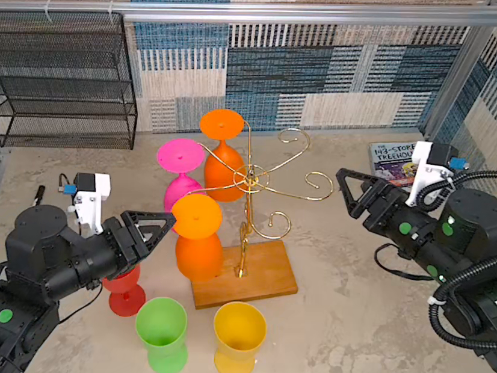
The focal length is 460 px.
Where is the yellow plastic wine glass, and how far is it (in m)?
(240, 327), 0.792 m
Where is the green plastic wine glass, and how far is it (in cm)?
(162, 322), 79.3 cm
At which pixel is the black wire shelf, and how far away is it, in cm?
(43, 80), 112.5 cm
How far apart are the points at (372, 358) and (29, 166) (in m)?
0.900
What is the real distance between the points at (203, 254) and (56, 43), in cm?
62.3
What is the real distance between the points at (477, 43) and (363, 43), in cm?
25.0
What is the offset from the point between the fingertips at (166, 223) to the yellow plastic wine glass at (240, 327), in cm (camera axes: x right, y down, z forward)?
12.1, 19.3, 12.3
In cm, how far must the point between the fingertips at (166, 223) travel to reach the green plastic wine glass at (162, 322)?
22.3
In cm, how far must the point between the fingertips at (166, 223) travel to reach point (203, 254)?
10.7
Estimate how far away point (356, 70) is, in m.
1.140
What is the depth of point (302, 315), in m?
0.917
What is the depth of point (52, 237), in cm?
49.8
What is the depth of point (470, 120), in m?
1.096
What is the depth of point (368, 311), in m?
0.922
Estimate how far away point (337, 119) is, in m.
1.251
